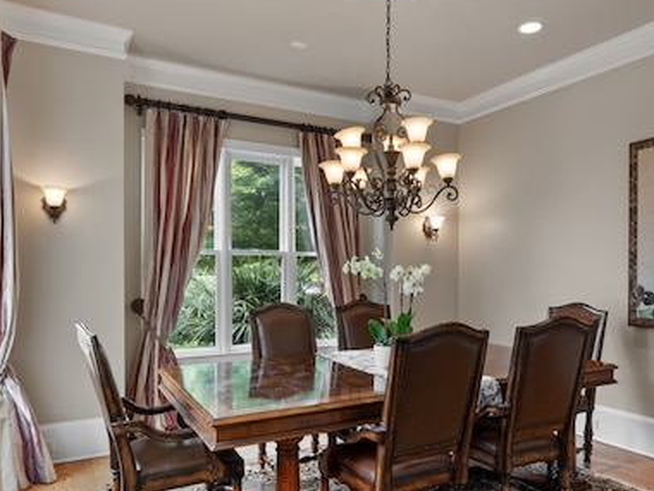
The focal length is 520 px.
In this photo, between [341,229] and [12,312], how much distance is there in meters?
2.90

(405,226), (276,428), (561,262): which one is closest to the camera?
(276,428)

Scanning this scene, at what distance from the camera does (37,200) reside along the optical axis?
378 cm

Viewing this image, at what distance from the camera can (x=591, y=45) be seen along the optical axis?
4089 millimetres

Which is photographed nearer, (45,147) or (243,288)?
(45,147)

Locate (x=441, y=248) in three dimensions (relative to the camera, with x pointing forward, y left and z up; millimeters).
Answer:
(5519, -1229, -46)

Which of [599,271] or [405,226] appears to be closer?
[599,271]

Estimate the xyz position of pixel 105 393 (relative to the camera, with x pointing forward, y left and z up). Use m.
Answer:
(2.19, 0.92, -0.62)

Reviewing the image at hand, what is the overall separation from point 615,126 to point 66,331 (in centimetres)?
441

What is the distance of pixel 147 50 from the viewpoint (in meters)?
4.29

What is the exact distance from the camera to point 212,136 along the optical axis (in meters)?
4.62

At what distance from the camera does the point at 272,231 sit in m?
5.01

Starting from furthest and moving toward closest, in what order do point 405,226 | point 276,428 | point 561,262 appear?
point 405,226 → point 561,262 → point 276,428

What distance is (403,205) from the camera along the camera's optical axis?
326 centimetres

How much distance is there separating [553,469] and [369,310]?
169 centimetres

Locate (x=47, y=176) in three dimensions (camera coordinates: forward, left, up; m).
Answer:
(3.82, 1.94, 0.47)

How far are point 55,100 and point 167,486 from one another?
2.88 m

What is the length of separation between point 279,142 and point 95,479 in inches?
125

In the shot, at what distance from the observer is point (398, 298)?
526 centimetres

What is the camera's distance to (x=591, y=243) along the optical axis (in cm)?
419

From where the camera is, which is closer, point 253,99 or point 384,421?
point 384,421

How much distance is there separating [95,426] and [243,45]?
305 centimetres

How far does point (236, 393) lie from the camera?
236 centimetres
